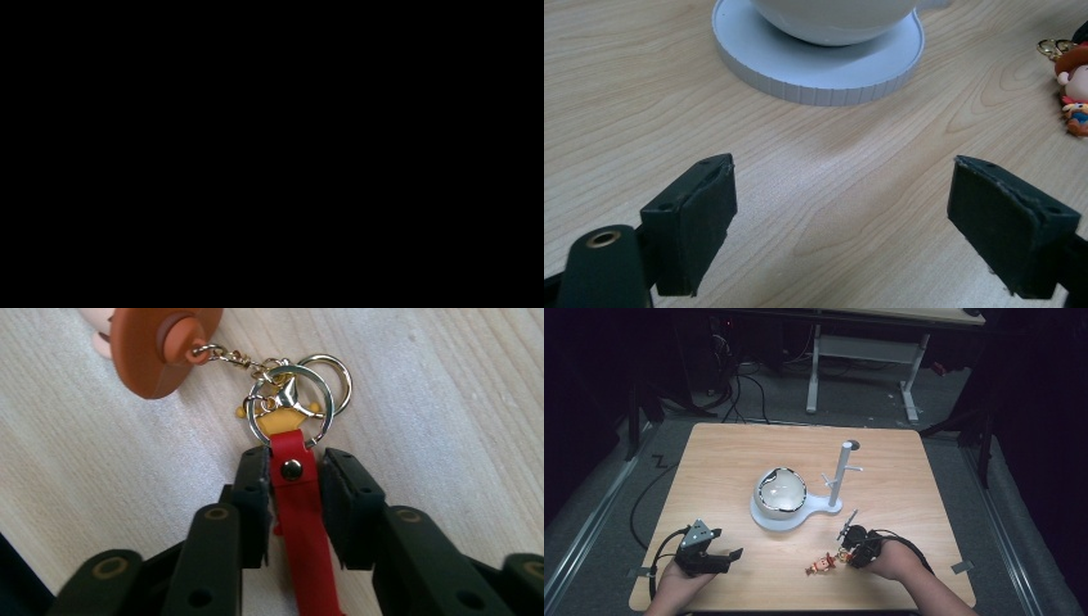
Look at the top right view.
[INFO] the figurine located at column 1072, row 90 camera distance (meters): 0.208
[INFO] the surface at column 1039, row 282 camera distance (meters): 0.065
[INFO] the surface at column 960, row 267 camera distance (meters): 0.139
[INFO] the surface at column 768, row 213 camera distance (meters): 0.147
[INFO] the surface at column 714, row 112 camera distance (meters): 0.181
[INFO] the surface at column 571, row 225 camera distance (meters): 0.134
